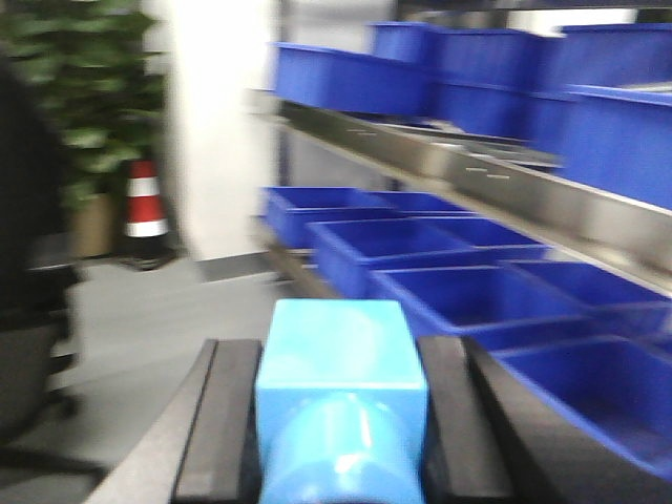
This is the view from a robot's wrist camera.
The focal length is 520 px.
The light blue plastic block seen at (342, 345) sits 0.10 metres from the camera.
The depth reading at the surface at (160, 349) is 1.91 metres.
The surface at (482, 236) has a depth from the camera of 2.08 metres.
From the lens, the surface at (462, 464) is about 0.08 metres away.
